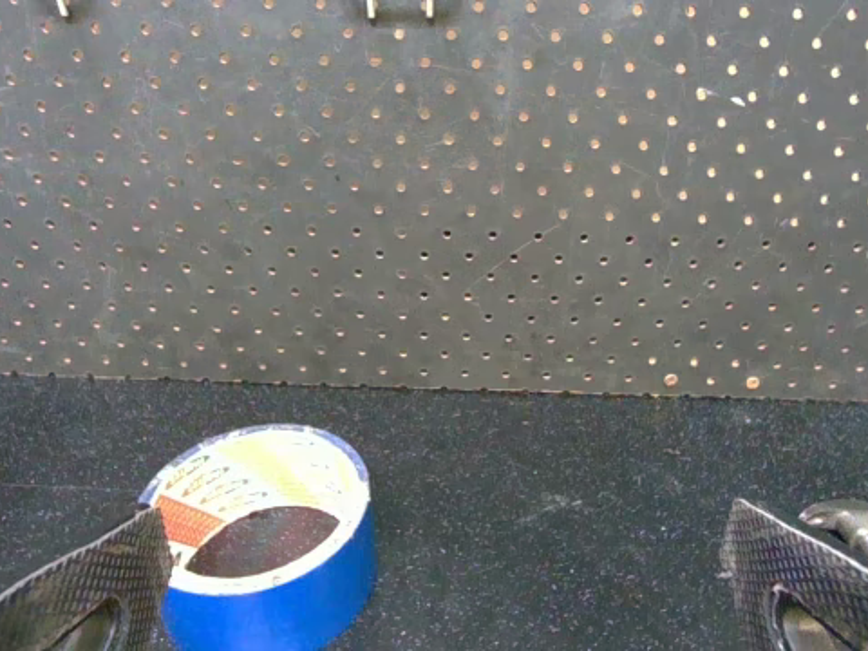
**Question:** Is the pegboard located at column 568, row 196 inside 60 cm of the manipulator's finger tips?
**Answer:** Yes.

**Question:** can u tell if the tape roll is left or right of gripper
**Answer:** left

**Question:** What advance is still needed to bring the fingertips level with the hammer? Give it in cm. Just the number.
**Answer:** 13.8

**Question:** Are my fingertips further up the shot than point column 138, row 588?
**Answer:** Yes.

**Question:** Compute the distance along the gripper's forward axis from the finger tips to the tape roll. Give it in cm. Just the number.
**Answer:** 14.3

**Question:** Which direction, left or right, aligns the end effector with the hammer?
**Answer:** right

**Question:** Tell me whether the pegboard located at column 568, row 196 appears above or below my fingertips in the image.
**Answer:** Above.

